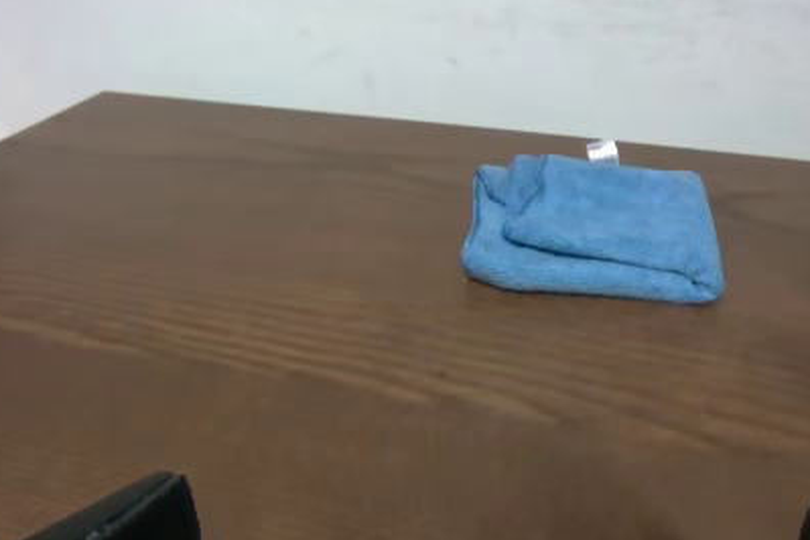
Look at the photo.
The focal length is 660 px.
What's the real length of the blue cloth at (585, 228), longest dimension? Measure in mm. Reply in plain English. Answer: End to end, the blue cloth at (585, 228) spans about 155 mm.
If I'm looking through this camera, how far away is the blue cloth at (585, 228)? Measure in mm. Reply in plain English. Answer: The camera is separated from the blue cloth at (585, 228) by 417 mm.
